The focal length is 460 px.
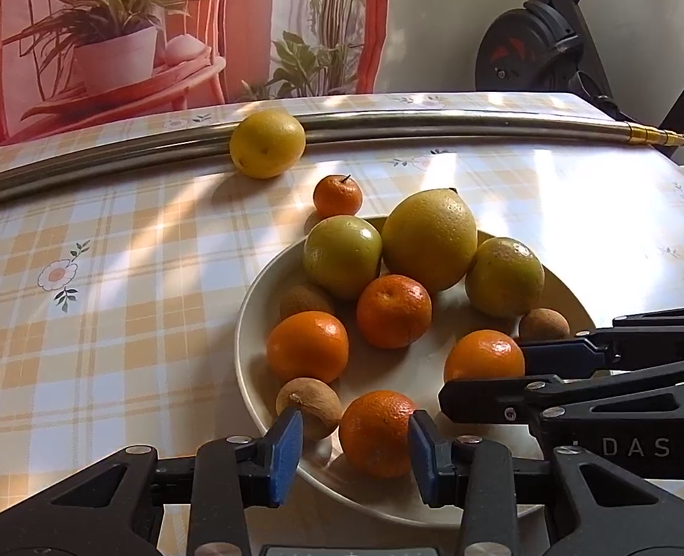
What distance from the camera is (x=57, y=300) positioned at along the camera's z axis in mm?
255

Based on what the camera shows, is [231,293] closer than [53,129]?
Yes

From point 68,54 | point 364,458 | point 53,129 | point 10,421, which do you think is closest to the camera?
point 364,458

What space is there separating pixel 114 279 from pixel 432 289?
20.0 cm

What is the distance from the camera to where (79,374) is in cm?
21.8

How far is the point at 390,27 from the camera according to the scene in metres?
1.371

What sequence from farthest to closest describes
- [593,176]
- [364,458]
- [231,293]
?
[593,176] → [231,293] → [364,458]

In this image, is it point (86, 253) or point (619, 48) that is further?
point (619, 48)

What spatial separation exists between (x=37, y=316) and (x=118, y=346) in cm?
7.1

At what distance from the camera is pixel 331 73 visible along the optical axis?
3.203ft

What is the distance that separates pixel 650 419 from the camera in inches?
3.78

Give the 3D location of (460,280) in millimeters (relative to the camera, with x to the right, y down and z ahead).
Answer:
(74, 1, 280)

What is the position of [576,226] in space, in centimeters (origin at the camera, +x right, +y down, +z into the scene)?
(19.7, -4.6, 35.2)

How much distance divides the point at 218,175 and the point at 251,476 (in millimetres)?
316

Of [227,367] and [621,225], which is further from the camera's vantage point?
[621,225]

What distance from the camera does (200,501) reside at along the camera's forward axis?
7.3cm

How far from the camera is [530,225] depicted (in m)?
0.347

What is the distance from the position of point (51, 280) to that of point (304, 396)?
0.206 meters

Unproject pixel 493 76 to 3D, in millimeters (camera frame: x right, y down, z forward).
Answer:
(492, -671, 1355)

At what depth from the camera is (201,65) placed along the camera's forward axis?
70.6cm

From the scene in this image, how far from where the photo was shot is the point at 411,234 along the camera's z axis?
247 millimetres

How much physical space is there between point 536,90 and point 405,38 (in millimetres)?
495

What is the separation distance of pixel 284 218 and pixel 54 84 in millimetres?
470
